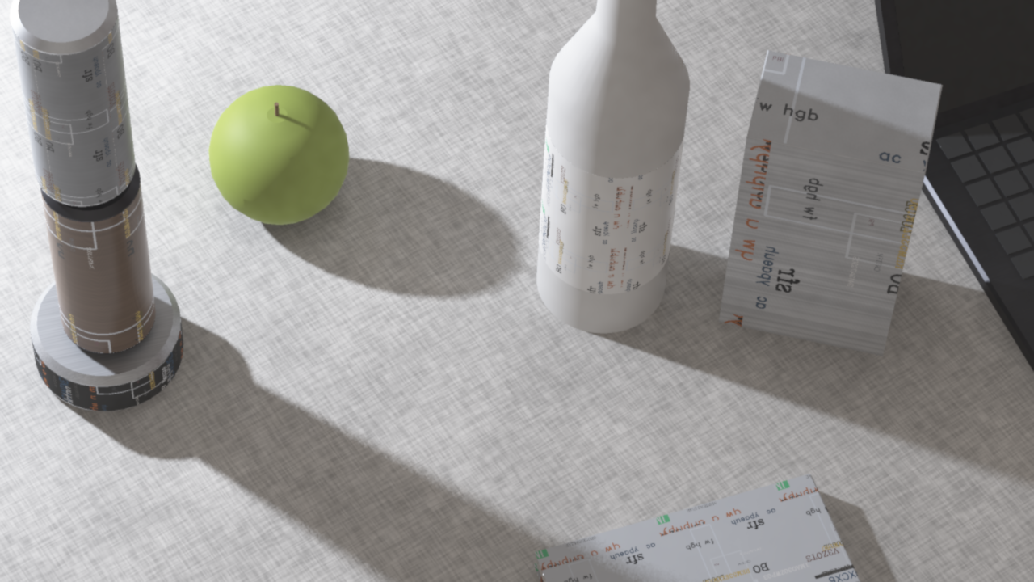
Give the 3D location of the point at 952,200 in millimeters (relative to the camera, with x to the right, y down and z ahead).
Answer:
(260, -54, 1832)

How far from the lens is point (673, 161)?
1675mm

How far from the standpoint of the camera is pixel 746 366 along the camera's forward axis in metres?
1.773

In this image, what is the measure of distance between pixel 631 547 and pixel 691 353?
5.70 inches

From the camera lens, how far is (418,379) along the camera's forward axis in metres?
1.761

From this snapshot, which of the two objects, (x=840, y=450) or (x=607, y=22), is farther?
(x=840, y=450)

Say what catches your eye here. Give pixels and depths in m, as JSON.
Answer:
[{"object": "can", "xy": [102, 270], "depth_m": 1.651}]

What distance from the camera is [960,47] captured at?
6.063 ft

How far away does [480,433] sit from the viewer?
1.741 meters

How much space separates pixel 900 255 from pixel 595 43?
22.2 cm

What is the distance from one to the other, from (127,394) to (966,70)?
543 mm

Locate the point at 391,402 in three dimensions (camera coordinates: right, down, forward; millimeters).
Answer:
(-72, 64, 1751)

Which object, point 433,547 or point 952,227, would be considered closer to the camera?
point 433,547

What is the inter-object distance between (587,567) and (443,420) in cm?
13.1

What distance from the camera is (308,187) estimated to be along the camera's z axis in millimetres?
1772

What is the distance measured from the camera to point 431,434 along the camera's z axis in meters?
1.740

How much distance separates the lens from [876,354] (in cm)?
177.9
